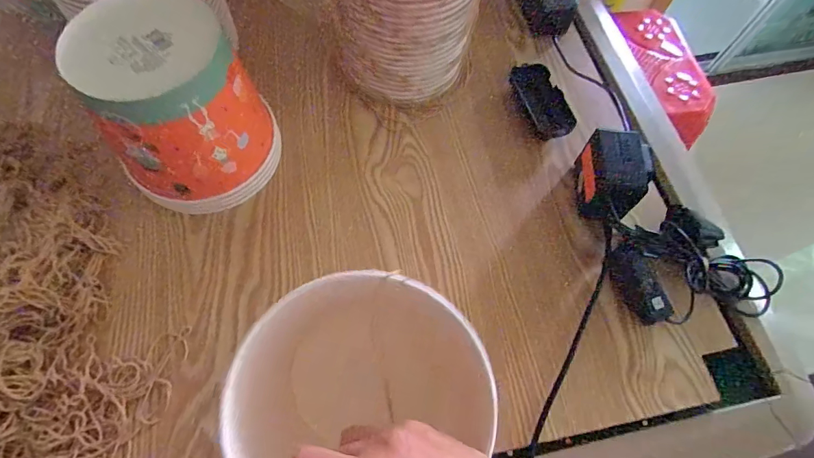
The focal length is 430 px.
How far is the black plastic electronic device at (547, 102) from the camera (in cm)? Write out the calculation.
Opposite edges: (523, 63), (559, 137)
Actual size: about 10.3 cm
Size in pixels = sqrt((559 - 523)^2 + (137 - 63)^2) = 82 px
Depth = focal length * actual size / size in pixels = 430 * 10.3 / 82 = 54.0 cm
